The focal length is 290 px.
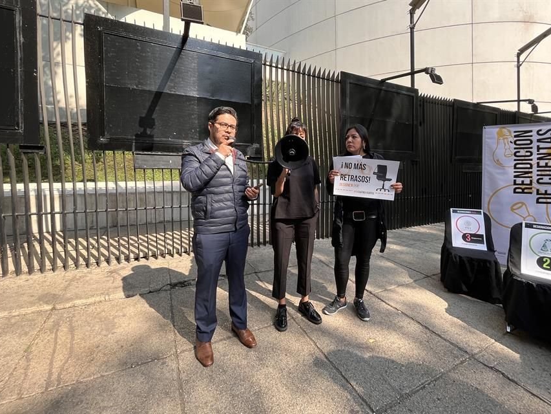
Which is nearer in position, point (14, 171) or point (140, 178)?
point (14, 171)

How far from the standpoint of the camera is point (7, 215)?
13.8 feet

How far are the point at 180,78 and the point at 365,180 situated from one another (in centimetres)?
339

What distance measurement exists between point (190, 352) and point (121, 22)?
4.36m

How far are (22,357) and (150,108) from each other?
3366 mm

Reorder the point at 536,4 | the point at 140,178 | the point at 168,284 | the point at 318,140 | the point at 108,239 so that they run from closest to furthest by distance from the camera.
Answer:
the point at 168,284 → the point at 108,239 → the point at 318,140 → the point at 140,178 → the point at 536,4

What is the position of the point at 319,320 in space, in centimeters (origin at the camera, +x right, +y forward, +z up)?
(45, 288, -115)

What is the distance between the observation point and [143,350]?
2.50 meters

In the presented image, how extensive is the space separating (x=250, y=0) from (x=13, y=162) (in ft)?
39.2

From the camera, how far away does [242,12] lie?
13072 mm

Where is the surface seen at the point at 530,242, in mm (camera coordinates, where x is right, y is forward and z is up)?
(2603, 2868, -359)

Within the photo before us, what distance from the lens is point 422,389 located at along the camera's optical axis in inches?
81.3

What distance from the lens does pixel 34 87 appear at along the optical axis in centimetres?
379

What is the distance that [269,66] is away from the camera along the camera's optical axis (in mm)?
5289

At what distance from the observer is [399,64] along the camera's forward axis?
16530mm

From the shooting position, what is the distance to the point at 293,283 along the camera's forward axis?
3.94 m

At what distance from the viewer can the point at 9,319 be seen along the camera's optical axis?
3009 millimetres

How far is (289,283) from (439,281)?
2.15 m

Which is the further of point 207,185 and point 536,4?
point 536,4

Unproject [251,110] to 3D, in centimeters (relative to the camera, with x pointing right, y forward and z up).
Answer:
(-42, 512, 172)

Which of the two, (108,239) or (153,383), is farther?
(108,239)

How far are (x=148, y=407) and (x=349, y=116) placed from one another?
582 cm

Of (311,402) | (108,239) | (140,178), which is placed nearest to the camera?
(311,402)
